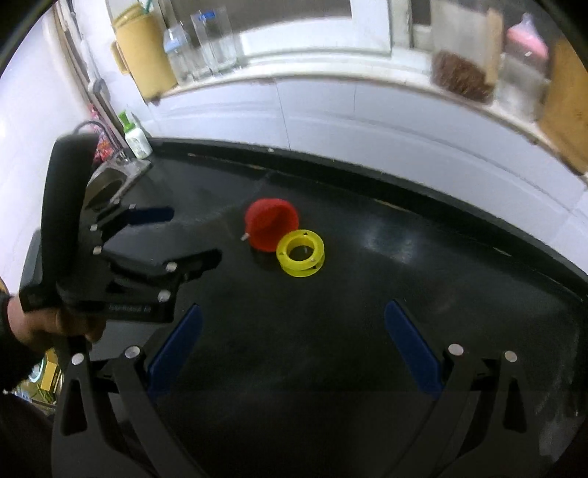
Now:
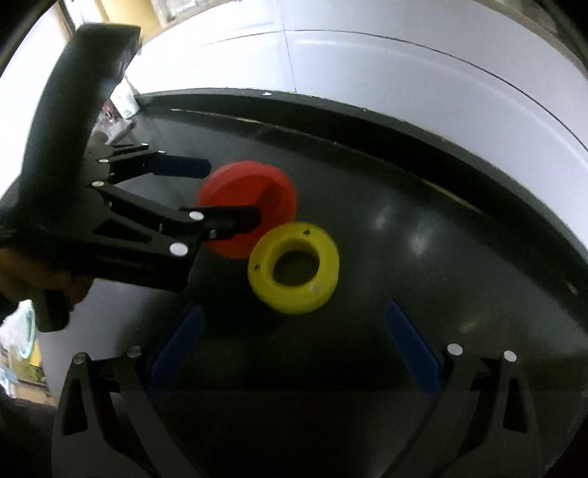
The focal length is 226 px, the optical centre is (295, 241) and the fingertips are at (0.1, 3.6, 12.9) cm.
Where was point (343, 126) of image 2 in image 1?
[335, 175]
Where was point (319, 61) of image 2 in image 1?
[311, 132]
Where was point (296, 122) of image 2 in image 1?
[296, 170]
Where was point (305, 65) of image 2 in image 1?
[299, 133]
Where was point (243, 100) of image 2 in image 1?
[251, 153]
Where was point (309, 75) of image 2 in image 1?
[301, 139]
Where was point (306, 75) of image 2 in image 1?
[299, 139]
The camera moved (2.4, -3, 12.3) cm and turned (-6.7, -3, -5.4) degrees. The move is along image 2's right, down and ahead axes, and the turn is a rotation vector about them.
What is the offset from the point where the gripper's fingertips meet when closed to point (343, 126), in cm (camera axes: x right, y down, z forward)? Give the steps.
Match in image 1: (335, 175)
Lens distortion: too large to triangulate
Depth by eye ≈ 18.8 cm
Right of the camera ≈ 4.4 cm
Down from the camera ≈ -10.7 cm
From the fingertips = (right, down, depth) − fingertips = (4.4, -10.7, 18.8) − (0.1, 3.6, 12.9) = (4.3, -14.3, 5.9) cm
Between the fingers? no
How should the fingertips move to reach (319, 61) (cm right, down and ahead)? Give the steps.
Match in image 1: (311, 132)
Lens distortion: too large to triangulate
Depth by eye ≈ 15.3 cm
Right of the camera ≈ 2.1 cm
Down from the camera ≈ -16.0 cm
From the fingertips = (right, down, depth) − fingertips = (2.1, -16.0, 15.3) − (0.1, 3.6, 12.9) = (2.0, -19.6, 2.4) cm
Between the fingers? no
